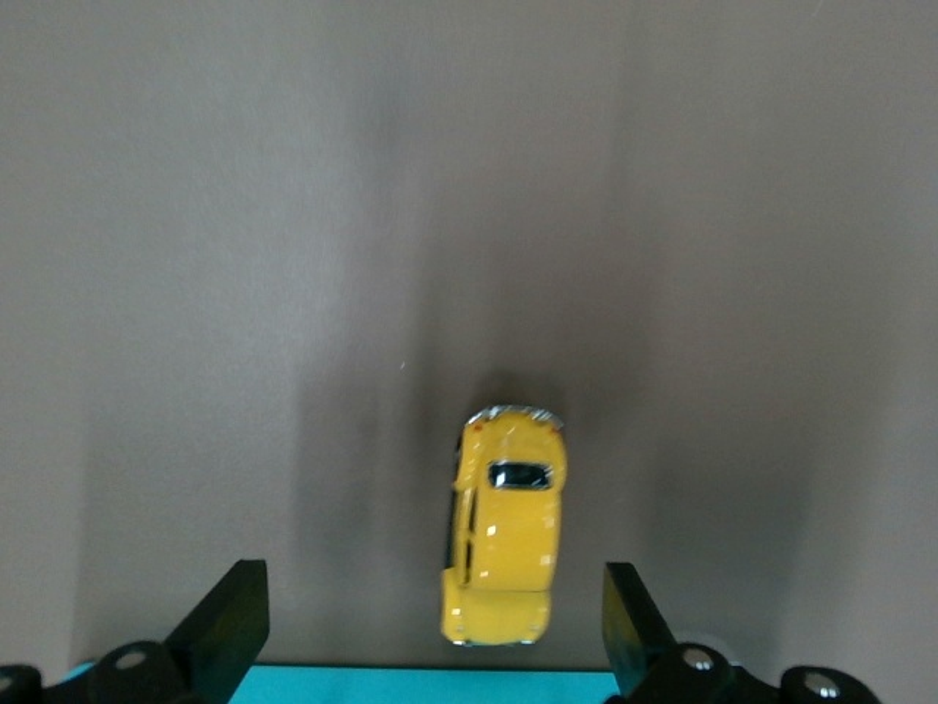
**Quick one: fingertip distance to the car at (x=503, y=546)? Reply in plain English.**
Straight-line range from the fingertips to the car at (x=503, y=546): 0.058 metres.

